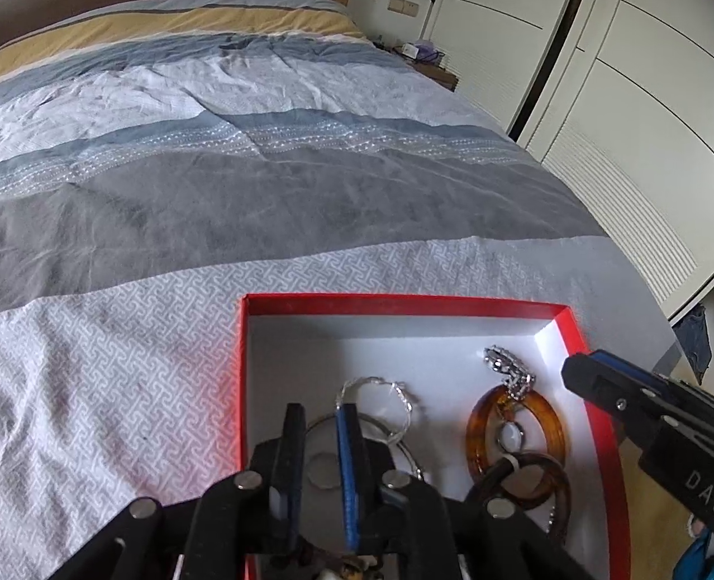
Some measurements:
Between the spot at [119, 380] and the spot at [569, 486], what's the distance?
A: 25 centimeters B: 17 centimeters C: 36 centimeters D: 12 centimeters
A
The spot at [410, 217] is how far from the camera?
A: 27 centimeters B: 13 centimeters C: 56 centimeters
A
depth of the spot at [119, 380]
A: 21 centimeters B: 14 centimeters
B
